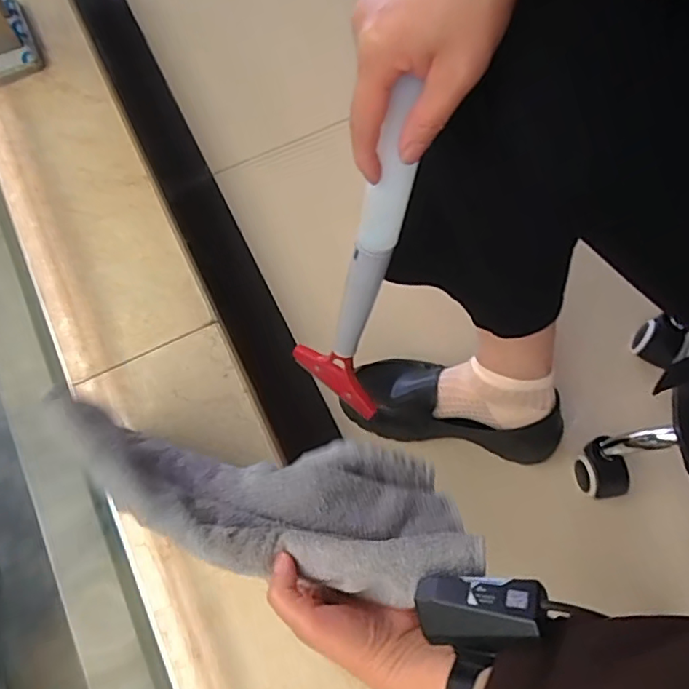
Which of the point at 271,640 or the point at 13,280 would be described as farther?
the point at 13,280

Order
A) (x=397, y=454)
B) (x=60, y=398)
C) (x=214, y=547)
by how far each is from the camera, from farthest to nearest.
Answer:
(x=397, y=454), (x=60, y=398), (x=214, y=547)

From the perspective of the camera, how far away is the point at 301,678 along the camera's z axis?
1.588ft

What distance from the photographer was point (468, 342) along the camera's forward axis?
2.090 ft

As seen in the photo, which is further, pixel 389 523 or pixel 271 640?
pixel 271 640

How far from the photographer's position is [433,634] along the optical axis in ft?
1.077

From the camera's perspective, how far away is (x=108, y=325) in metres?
0.590

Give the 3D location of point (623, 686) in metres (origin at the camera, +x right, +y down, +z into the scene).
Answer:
(0.130, 0.159, 0.264)

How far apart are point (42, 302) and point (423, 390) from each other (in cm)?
41.7

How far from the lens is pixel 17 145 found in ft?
2.175

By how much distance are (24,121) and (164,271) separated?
0.276m

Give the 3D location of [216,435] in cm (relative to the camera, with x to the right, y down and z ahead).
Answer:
(-12.3, 8.7, 54.4)

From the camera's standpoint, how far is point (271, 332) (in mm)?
795

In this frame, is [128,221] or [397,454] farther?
[128,221]

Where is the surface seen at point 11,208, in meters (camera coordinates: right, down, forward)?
(-0.374, -0.153, 0.636)

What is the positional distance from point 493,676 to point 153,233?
1.733ft

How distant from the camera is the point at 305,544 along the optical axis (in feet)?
1.240

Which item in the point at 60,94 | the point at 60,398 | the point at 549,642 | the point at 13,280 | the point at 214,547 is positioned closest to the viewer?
the point at 549,642

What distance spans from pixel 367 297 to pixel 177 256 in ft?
0.898

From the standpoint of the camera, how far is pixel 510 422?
23.37 inches

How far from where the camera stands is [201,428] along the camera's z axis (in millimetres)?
548

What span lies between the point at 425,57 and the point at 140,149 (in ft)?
1.593

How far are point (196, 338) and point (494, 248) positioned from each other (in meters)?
0.307
